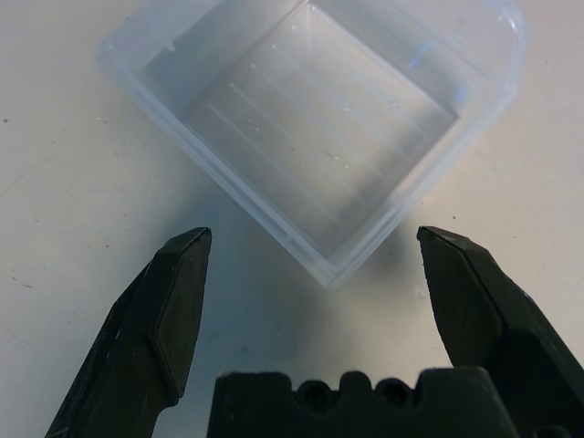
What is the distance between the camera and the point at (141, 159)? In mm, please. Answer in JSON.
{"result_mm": 155}
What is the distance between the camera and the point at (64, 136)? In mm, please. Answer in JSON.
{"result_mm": 160}
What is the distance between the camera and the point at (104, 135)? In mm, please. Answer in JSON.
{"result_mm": 159}
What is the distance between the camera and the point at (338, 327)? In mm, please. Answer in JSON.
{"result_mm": 136}
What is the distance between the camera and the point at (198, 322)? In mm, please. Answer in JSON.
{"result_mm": 112}
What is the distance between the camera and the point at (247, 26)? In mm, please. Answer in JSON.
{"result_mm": 167}
